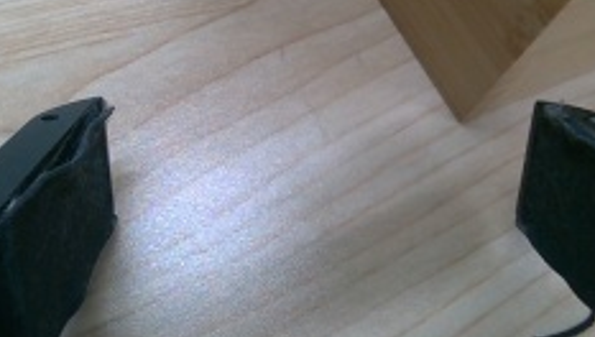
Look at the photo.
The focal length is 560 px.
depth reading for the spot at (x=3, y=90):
10.8 cm.
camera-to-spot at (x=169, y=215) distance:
10.4 cm.
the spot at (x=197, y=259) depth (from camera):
10.2 cm.
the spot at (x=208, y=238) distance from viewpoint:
10.3 cm.
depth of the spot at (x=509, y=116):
12.3 cm.
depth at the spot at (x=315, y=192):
11.0 cm.
